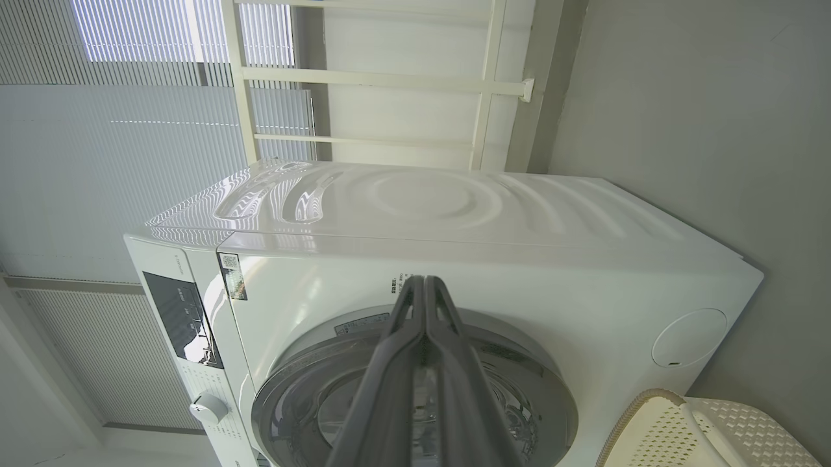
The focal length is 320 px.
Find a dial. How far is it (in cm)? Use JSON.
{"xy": [208, 408], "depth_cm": 48.9}
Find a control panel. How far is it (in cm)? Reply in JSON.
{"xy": [182, 317], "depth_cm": 41.3}
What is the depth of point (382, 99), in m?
1.165
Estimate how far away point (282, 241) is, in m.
0.395
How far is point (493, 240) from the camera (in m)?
0.438
